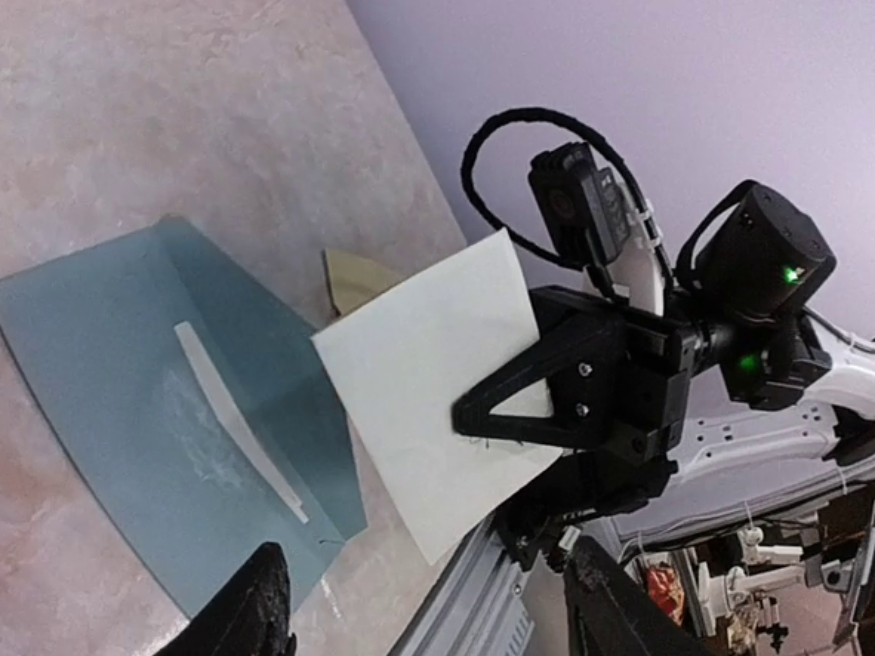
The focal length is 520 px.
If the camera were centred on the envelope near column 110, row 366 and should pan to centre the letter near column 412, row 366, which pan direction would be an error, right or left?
Left
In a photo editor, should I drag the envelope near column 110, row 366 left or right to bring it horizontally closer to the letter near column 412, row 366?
Right
